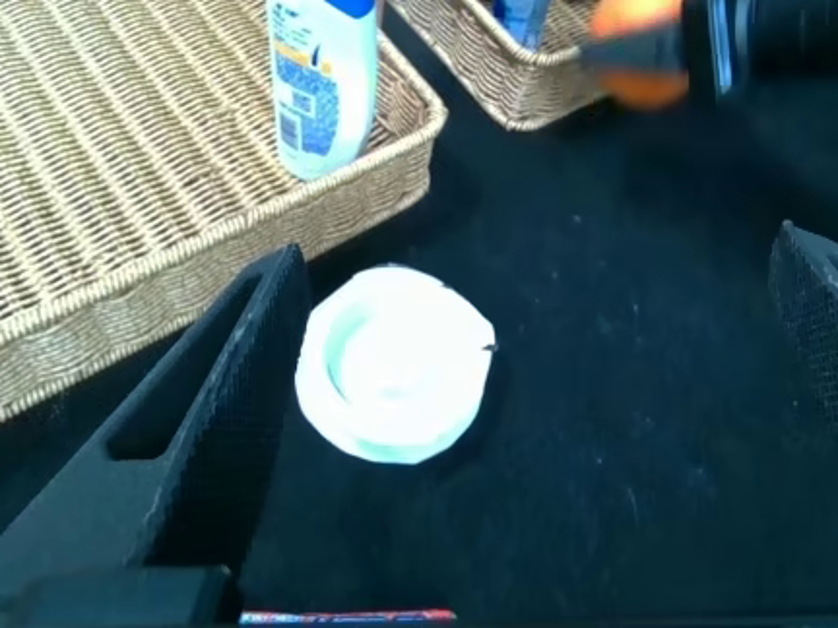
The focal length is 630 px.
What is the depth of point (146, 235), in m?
0.357
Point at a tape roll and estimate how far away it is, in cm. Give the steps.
Position in the image: (396, 361)
Edge pixels: (368, 460), (418, 271)
Span in the image = √((418 − 368)² + (460 − 271)²) = 196 px
Actual span ≈ 10.4 cm
Depth = focal length × actual span ÷ span in the image = 630 × 10.4 ÷ 196 = 33.4 cm
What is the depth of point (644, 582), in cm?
32.4
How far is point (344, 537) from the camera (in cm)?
30.7
